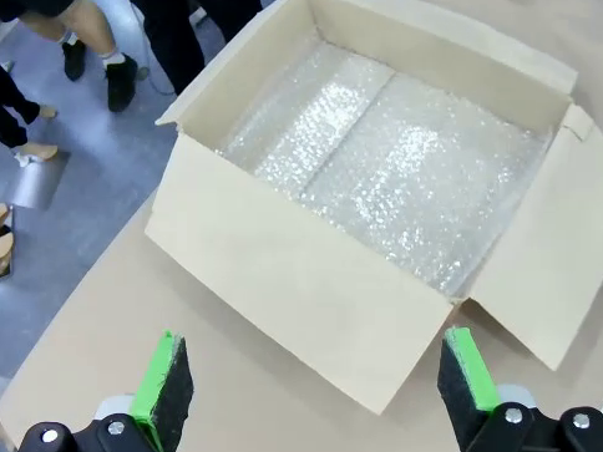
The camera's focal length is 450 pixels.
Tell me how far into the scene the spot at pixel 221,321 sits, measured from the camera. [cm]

49 centimeters.

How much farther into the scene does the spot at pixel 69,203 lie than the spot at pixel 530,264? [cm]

134 centimeters.

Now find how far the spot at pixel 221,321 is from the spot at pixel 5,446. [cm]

163 centimeters.

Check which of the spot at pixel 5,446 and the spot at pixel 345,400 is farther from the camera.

The spot at pixel 5,446.

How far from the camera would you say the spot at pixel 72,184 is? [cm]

174 centimeters.

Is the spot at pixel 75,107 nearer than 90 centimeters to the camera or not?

No.

